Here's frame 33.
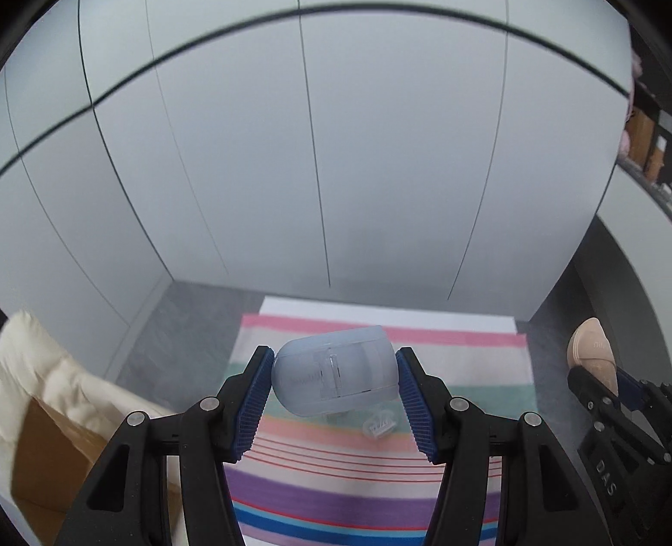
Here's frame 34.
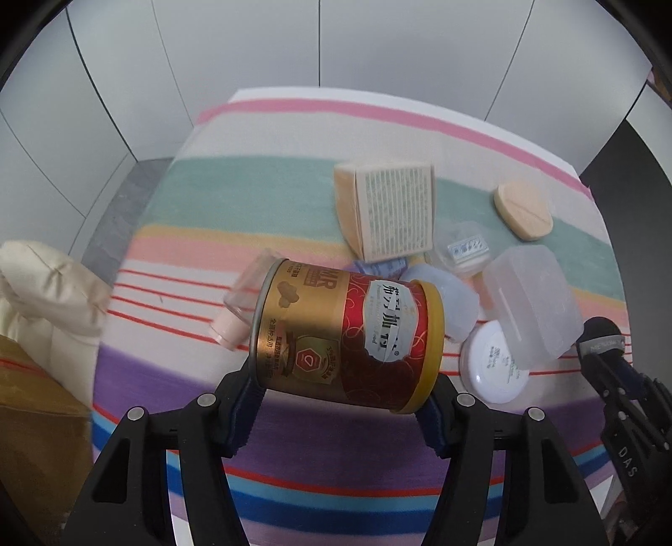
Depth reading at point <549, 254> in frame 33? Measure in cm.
Maybe 69 centimetres.
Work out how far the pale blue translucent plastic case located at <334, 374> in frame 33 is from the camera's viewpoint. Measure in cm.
Approximately 11 centimetres.
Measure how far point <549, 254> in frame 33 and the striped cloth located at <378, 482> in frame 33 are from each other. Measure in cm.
That's roughly 87 centimetres.
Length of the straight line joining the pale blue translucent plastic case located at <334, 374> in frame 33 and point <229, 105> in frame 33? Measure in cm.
Around 75 centimetres, point to point.
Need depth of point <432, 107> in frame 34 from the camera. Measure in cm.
25 centimetres, roughly.
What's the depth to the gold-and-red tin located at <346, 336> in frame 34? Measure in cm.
Somewhere near 8 centimetres.
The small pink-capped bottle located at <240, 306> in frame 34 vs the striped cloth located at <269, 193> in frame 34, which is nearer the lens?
It's the small pink-capped bottle.
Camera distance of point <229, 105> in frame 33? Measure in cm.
It's roughly 58 centimetres from the lens.
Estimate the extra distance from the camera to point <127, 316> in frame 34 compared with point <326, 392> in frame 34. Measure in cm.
Around 6 centimetres, I think.
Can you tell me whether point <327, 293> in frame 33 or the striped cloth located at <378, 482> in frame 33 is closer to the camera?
That's the striped cloth located at <378, 482> in frame 33.
